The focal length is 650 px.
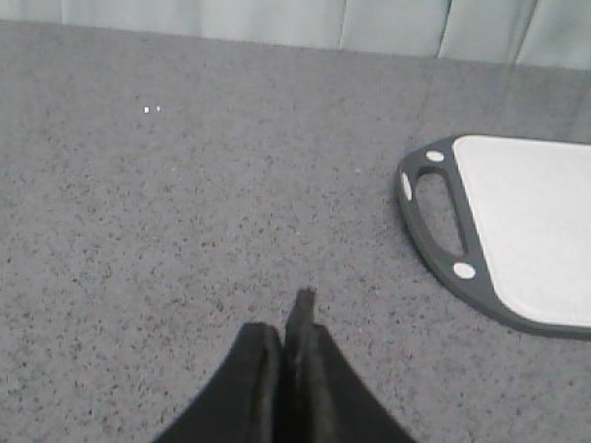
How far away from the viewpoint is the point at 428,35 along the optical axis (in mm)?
744

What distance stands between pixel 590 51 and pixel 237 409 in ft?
2.577

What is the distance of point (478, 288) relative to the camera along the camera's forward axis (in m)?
0.440

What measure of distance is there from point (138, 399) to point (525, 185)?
0.359 m

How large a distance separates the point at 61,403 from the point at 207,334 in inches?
3.55

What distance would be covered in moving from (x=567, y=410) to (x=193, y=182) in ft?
1.020

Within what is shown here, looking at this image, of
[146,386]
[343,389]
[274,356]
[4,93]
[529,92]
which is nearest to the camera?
[343,389]

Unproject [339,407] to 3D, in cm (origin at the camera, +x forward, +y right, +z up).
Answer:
(8.9, 0.6, -2.5)

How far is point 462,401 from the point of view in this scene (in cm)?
37.4

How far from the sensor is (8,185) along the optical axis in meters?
0.497

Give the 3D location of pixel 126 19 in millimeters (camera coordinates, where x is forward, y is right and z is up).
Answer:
(737, -190, 228)

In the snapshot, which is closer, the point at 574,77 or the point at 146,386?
the point at 146,386

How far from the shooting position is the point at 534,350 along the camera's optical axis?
410 mm

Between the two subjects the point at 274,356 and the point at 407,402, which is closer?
the point at 274,356

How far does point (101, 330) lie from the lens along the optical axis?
1.289ft

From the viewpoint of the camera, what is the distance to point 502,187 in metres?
0.541

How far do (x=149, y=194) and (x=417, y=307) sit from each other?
0.724 ft

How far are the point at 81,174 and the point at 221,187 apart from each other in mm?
110

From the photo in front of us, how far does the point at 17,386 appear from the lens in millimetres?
357

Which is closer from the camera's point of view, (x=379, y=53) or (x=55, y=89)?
(x=55, y=89)

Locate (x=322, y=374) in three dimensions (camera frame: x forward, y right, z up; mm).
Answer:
(100, 4, -24)

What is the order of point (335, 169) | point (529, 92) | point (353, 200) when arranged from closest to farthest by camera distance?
1. point (353, 200)
2. point (335, 169)
3. point (529, 92)

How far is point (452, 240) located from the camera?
488 mm
